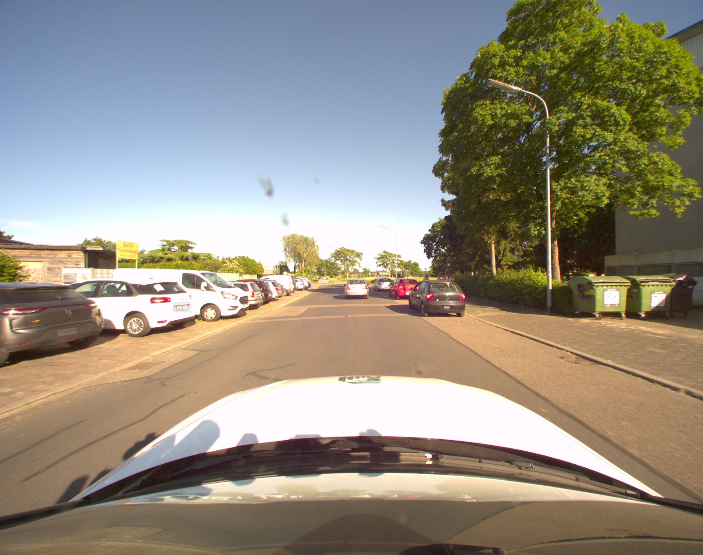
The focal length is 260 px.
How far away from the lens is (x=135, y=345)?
656 cm

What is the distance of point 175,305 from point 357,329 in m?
5.47

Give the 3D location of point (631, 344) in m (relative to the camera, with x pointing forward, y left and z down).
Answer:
(5.85, -6.11, 1.50)

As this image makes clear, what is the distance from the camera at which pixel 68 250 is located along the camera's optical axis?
12.0 metres

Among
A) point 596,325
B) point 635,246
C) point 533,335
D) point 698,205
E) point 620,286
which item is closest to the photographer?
point 533,335

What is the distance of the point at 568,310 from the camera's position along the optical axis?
9.62 meters

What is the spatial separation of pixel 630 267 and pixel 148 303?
19883 millimetres

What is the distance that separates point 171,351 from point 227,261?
24363 mm

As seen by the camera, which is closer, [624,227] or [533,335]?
[533,335]

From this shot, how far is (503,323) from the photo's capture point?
903 cm

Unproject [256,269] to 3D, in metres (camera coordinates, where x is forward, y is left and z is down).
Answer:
(34.28, 12.95, -0.79)

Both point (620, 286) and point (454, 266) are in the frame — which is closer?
point (620, 286)

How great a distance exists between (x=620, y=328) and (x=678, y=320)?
113 inches

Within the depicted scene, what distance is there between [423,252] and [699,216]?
36.8 meters

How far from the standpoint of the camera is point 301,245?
62.6 meters

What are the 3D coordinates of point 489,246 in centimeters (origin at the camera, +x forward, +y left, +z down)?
(2340, -1184, -256)

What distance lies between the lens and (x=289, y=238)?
219ft

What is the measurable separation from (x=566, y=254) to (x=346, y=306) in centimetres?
3603

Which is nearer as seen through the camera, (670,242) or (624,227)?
(670,242)

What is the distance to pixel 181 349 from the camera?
6.41m

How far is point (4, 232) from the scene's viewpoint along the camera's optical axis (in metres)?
52.4

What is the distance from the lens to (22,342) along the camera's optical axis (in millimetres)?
4747

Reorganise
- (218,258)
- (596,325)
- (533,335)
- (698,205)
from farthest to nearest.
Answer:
(218,258) > (698,205) > (596,325) > (533,335)
